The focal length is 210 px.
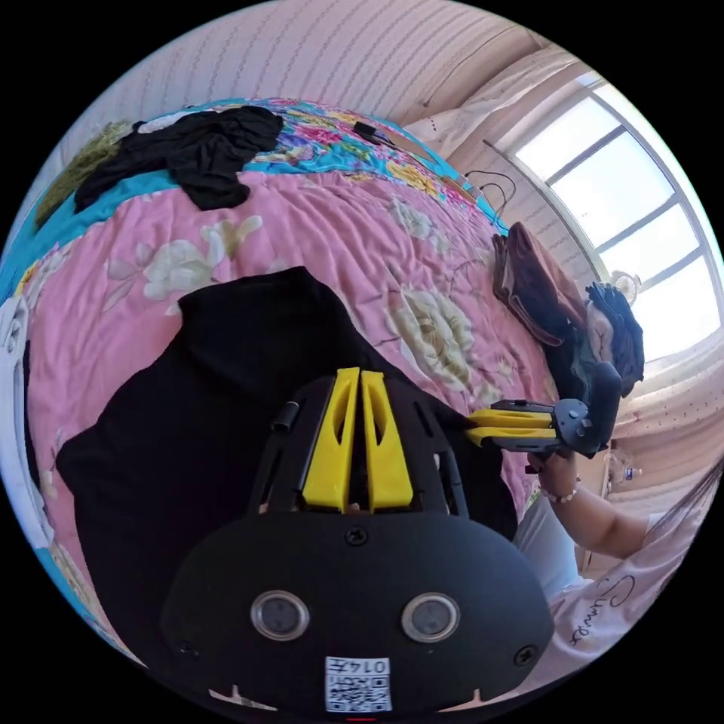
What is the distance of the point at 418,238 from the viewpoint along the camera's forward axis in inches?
14.37

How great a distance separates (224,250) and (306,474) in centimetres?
27.3

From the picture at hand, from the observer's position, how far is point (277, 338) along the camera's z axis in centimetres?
19.7

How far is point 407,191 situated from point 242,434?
2.129ft

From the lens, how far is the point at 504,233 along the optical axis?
714mm

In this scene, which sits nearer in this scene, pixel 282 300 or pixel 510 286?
pixel 282 300

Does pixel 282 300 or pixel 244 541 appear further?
pixel 282 300

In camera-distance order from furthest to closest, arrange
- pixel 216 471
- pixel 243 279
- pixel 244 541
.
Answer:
pixel 243 279, pixel 216 471, pixel 244 541

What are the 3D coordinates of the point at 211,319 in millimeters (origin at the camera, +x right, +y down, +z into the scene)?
(-140, -45, 160)

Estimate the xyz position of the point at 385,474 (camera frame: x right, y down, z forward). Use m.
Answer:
(0.007, 0.036, 0.067)

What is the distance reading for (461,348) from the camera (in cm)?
33.6

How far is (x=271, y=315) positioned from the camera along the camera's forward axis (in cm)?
19.8

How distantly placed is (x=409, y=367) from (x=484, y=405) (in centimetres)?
15.2

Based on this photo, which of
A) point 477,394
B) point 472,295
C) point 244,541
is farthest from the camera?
point 472,295

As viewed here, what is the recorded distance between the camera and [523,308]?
46.8 cm

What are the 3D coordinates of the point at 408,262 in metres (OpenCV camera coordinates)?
(0.073, -0.183, 0.335)

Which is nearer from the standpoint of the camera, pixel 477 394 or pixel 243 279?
pixel 243 279

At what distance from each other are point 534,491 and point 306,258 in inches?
25.05

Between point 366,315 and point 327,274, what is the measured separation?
0.243 feet

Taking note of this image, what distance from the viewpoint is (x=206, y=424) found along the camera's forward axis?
0.485 feet

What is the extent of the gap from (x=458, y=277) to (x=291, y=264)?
0.331 metres

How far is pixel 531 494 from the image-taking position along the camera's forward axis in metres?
0.336

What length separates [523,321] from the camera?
488 mm
